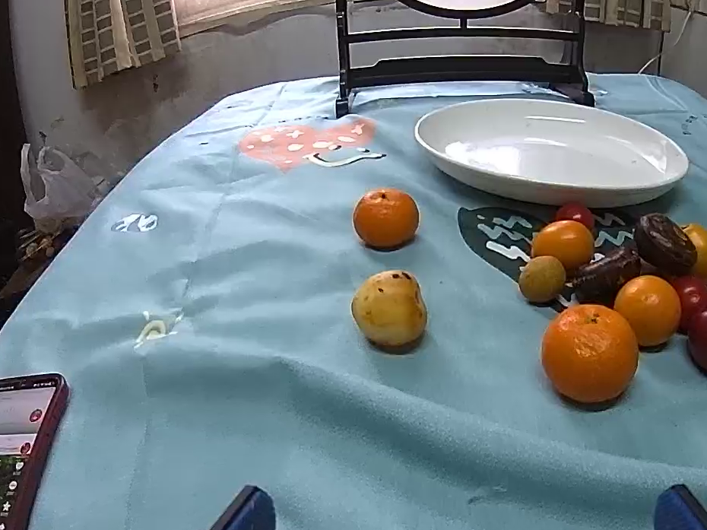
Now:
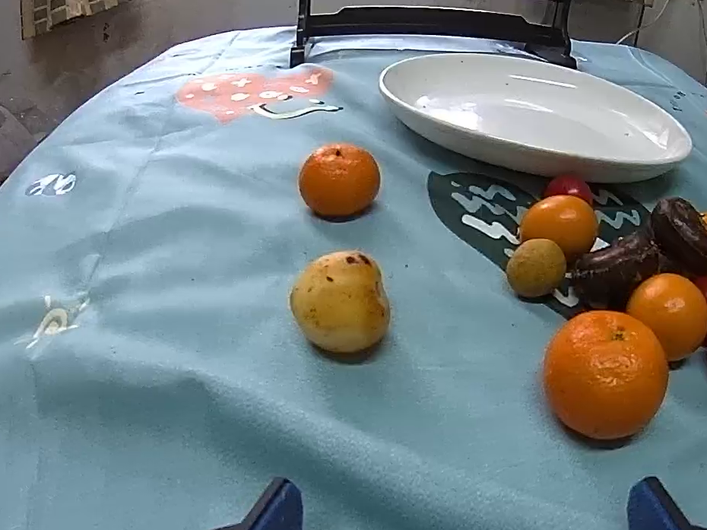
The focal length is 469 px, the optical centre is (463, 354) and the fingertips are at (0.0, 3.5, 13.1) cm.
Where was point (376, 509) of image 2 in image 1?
[413, 445]
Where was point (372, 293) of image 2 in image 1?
[413, 299]
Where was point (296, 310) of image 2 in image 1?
[356, 314]
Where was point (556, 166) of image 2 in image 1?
[564, 196]
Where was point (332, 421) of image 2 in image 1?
[383, 386]
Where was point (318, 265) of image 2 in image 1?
[371, 280]
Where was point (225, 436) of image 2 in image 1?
[303, 402]
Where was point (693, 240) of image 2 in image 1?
[666, 247]
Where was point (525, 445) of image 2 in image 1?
[527, 406]
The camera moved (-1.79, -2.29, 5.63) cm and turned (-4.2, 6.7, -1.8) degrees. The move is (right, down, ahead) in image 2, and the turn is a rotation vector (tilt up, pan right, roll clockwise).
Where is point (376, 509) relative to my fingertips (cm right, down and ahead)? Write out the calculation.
In image 1: (413, 445)
Lens distortion: small
Corrected for the turn = (413, 445) rotated by (4.2, -6.7, 1.8) degrees = (355, 409)
Shift in y = 409 − 509 = -100 px
Pixels from centre = 409 − 354 = 55 px
Depth = (focal length × move down − pixels from centre × move ahead) ÷ shift = (469 × (-2.29) − 55 × 5.63) ÷ (-100) = (-1074.01 − 309.65) ÷ (-100) = -1383.66 ÷ (-100) = 13.8 cm
Right of the camera ≈ -2.7 cm
Down from the camera ≈ 4.8 cm
Offset = (right, down, depth) − fingertips = (-2.7, 4.8, 13.8) − (0.0, 3.5, 13.1) = (-2.7, 1.3, 0.7) cm
Between the fingers? maybe
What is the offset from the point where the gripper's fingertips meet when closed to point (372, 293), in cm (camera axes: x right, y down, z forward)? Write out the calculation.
In image 1: (413, 299)
Lens distortion: small
Corrected for the turn = (413, 299) rotated by (4.2, -6.7, 1.8) degrees = (358, 260)
Shift in y = 260 − 293 = -33 px
Pixels from centre = 260 − 354 = -94 px
Depth = (focal length × move down − pixels from centre × move ahead) ÷ shift = (469 × (-2.29) − (-94) × 5.63) ÷ (-33) = (-1074.01 − (-529.22)) ÷ (-33) = -544.79 ÷ (-33) = 16.5 cm
Right of the camera = (x − centre x) × depth ÷ focal length = (372 − 463) × 16.5 ÷ 469 = -3.2 cm
Down from the camera = (y − centre y) × depth ÷ focal length = (293 − 354) × 16.5 ÷ 469 = -2.1 cm
Offset = (right, down, depth) − fingertips = (-3.2, -2.1, 16.5) − (0.0, 3.5, 13.1) = (-3.2, -5.6, 3.4) cm
Between the fingers? no
